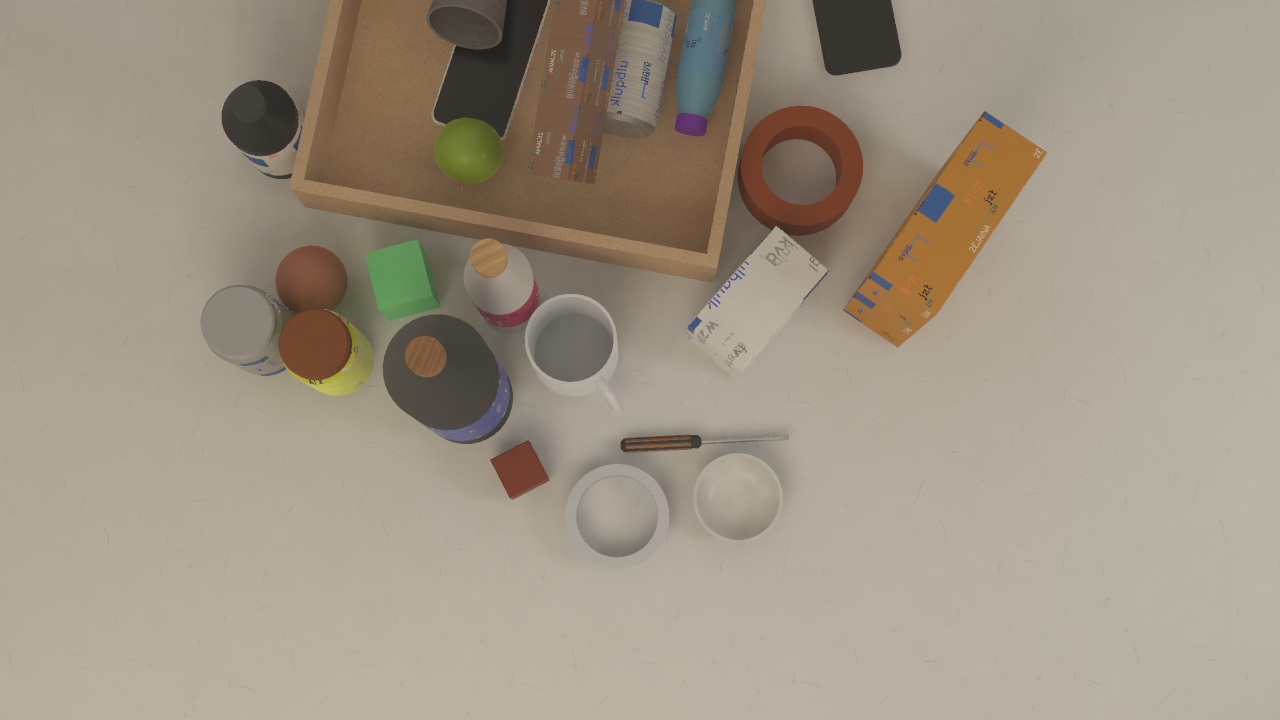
### camera to the block seen at (x=402, y=280) distance pls
(Unit: m)
1.50

### From the bowl seen at (x=738, y=498), how far is the bottle seen at (x=703, y=63), in m?
0.41

### Tell me how far into the scene the bottle seen at (x=703, y=63) sits, measured from the camera. (Unit: m)
1.54

### how far is it the block seen at (x=402, y=280) to the box seen at (x=756, y=302)
(Unit: m)
0.32

### In this picture, how far from the camera is point (x=300, y=290), in m?
1.50

